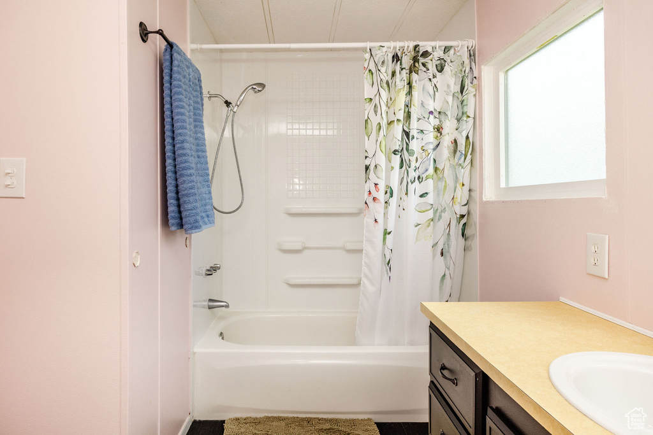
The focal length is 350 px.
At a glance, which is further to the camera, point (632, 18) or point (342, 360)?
point (342, 360)

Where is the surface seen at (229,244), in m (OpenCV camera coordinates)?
(-0.64, 0.18, 2.31)

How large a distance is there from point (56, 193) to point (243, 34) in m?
1.51

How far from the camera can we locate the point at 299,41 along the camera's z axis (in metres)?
2.24

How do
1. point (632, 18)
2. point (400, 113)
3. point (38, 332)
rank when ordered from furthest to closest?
point (400, 113), point (38, 332), point (632, 18)

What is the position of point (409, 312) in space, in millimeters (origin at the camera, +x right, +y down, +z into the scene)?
(417, 476, 1742)

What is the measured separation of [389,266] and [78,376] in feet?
4.24

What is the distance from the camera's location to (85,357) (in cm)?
110

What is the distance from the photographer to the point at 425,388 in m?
1.65

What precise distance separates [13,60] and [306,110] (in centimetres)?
148

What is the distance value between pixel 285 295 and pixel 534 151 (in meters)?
1.65

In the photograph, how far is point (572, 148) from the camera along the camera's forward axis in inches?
46.7

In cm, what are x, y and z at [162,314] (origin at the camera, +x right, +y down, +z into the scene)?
(-65, 39, 138)

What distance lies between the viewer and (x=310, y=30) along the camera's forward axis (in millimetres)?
2082

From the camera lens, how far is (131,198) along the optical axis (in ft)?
3.64

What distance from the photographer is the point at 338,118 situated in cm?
227

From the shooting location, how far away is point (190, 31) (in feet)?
5.62

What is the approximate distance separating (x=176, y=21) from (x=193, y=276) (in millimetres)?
1181

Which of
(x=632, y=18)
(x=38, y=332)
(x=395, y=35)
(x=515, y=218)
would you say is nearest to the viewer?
(x=632, y=18)

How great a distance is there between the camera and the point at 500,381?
654mm

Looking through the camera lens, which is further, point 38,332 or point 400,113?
point 400,113

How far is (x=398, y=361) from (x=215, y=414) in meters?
0.93

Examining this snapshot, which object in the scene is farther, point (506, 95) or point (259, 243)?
point (259, 243)
